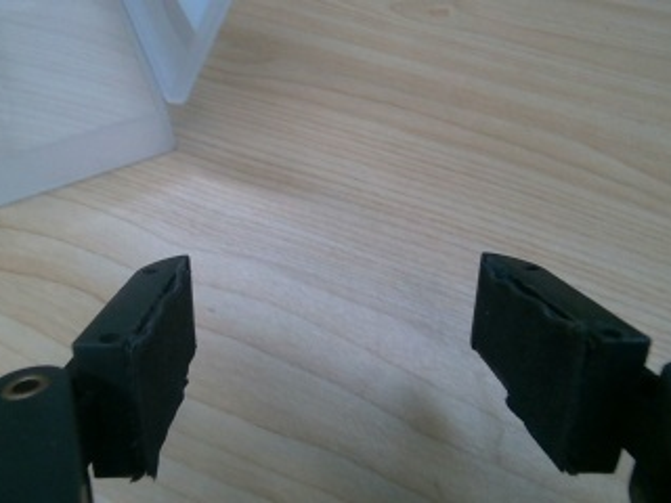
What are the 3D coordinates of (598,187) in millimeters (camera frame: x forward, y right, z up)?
(167, 91, 22)

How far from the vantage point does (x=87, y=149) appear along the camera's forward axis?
15.5 cm

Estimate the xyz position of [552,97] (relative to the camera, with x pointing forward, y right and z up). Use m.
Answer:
(0.191, 0.087, 0.062)

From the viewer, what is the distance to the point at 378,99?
0.612ft

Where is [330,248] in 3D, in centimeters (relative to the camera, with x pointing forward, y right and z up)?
(14.8, -0.2, 0.1)

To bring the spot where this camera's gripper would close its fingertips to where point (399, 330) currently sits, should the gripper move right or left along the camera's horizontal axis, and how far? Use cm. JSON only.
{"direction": "right", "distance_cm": 2.0}

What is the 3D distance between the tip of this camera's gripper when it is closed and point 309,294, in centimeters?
2.8

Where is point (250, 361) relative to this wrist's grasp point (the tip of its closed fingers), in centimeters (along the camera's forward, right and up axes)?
(1.4, -2.3, -2.4)

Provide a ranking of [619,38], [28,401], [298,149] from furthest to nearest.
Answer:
1. [619,38]
2. [298,149]
3. [28,401]

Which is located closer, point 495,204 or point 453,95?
point 495,204

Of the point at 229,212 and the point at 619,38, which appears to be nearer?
the point at 229,212

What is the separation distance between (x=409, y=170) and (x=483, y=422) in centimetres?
8.7

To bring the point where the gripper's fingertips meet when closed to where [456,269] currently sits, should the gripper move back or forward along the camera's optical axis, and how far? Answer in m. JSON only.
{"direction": "forward", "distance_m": 0.034}

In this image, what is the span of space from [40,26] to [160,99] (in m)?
0.093

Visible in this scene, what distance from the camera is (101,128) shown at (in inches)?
6.09

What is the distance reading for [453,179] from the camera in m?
0.166

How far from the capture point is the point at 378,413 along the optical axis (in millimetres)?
121

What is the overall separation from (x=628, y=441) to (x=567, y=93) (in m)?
0.159

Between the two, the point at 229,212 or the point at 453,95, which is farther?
the point at 453,95

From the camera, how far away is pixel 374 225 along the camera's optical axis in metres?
0.154

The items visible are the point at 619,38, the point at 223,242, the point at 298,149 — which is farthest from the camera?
the point at 619,38

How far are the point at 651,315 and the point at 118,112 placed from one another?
0.199 metres

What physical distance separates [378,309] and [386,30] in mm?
141

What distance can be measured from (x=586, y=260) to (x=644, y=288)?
1.8 cm

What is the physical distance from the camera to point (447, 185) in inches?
6.47

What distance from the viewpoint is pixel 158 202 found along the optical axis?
0.155 m

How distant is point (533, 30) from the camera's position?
0.705ft
